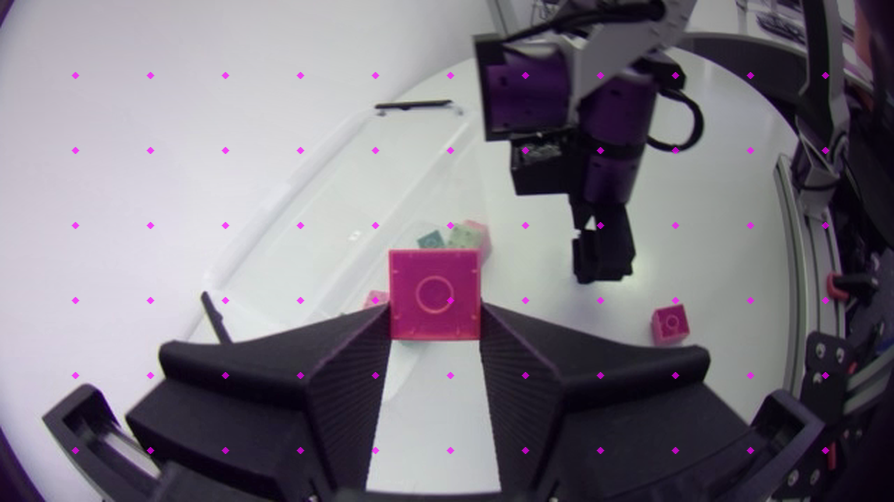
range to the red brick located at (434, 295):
10 centimeters
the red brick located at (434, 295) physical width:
3 centimeters
